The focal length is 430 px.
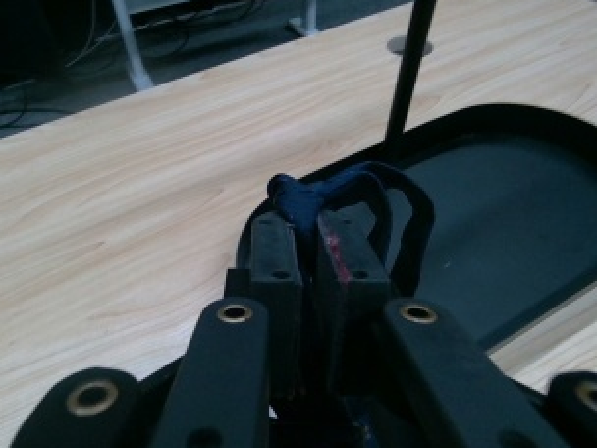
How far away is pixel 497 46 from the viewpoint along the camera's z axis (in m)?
0.476

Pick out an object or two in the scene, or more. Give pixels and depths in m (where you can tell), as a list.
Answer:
- black oval tray (533, 183): 0.336 m
- dark blue band (354, 189)

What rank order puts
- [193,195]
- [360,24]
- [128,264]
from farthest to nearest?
1. [360,24]
2. [193,195]
3. [128,264]

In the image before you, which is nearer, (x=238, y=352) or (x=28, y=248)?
(x=238, y=352)

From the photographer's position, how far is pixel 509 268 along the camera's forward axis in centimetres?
28.6

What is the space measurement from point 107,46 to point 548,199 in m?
1.871

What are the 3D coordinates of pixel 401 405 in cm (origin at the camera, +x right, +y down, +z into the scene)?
(1.6, 2.8, 6.8)

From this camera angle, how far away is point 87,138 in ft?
1.220

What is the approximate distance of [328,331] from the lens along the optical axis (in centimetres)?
8.5

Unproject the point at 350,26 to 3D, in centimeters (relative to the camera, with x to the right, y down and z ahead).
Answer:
(6.0, -23.2, 50.7)

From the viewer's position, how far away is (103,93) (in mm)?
1516

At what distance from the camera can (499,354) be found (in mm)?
251

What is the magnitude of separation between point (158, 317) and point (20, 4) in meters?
1.394

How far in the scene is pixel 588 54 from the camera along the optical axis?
464 mm

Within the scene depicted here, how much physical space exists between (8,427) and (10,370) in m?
0.033

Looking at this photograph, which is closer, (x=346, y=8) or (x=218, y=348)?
(x=218, y=348)

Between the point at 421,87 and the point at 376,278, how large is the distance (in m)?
0.387

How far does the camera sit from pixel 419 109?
402 millimetres
